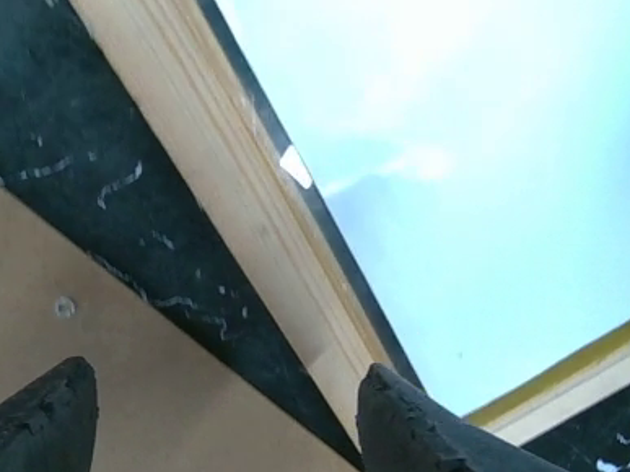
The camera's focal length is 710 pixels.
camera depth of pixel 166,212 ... 16.1 centimetres.
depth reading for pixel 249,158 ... 14.5 centimetres.
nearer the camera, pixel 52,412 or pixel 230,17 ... Pixel 52,412.
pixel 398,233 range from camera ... 16.7 centimetres.
